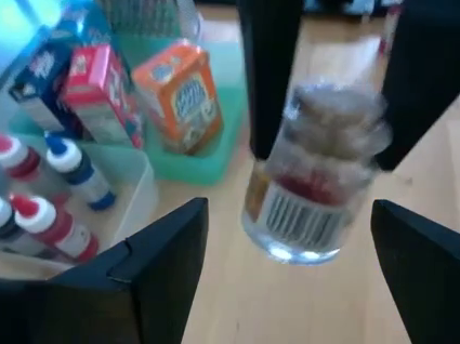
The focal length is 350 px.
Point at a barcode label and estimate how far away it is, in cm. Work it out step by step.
Pixel: (304, 217)
Endpoints: (262, 206), (340, 234)
Apparent size = sqrt((340 - 262)**2 + (234 - 206)**2) = 83 px
Real size ~ 2.8 cm
Depth = focal length * real size / apparent size = 350 * 2.8 / 83 = 11.8 cm
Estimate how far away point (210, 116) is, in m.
0.428
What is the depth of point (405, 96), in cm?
11.6
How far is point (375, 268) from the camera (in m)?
0.347
